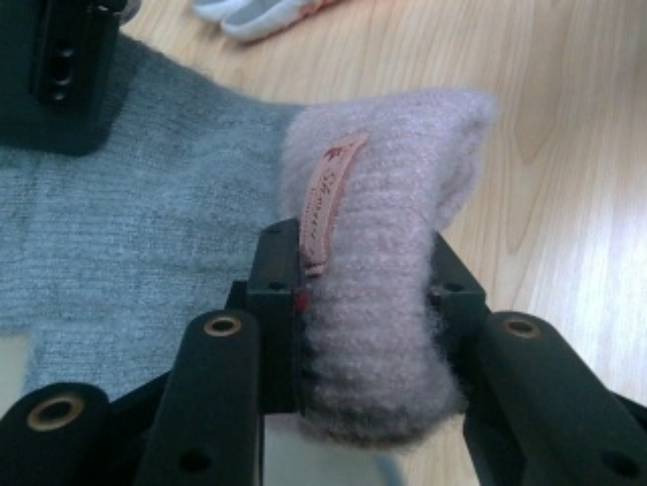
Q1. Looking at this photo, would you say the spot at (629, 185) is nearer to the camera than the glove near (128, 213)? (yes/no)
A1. no

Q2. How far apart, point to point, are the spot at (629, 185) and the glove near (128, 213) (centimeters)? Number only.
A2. 25.8

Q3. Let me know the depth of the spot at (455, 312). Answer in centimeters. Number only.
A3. 7.4

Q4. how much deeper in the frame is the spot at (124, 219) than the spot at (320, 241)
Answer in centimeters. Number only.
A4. 5.7

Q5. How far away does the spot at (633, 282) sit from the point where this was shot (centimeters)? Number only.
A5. 23.0

